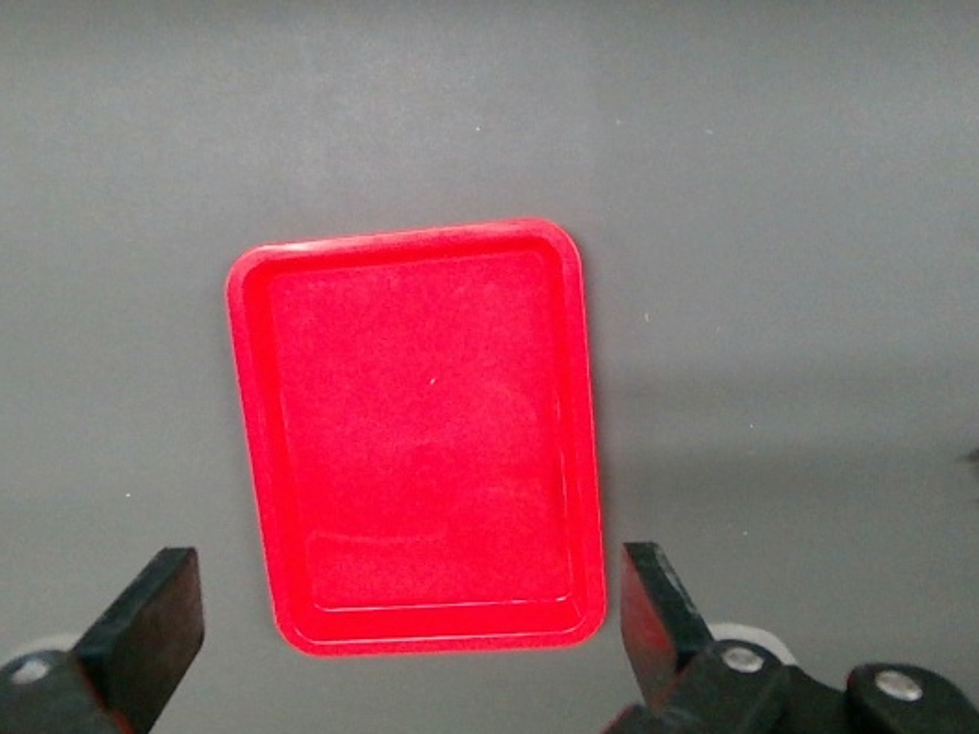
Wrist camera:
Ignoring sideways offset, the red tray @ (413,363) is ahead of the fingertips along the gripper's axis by 0.402 m.
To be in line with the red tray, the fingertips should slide 0.026 m to the left.
